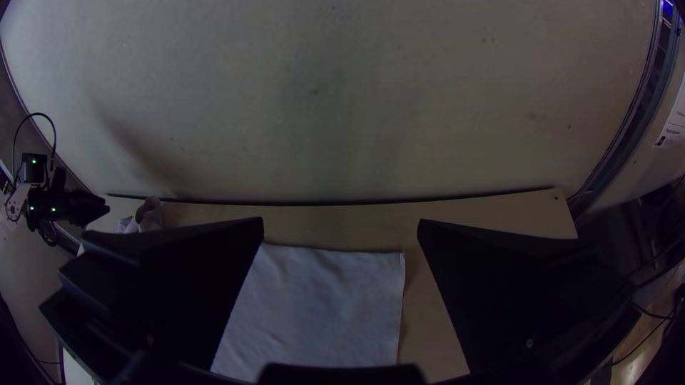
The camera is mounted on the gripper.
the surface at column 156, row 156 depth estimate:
355 millimeters.
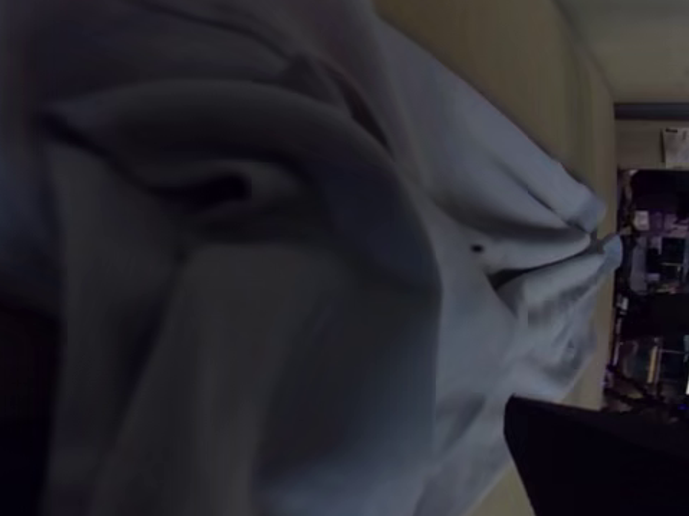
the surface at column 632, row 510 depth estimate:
56 millimeters.
